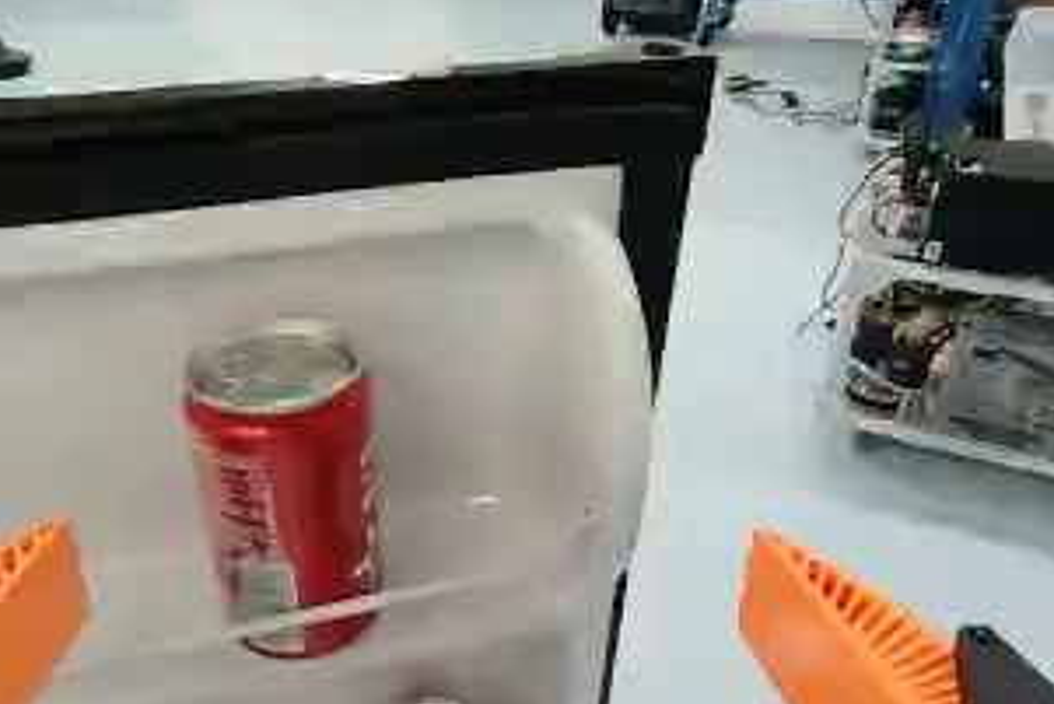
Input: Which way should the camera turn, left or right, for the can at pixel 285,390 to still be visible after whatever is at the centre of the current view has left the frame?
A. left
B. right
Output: A
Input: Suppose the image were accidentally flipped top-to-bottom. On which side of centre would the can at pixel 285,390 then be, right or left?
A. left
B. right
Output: A
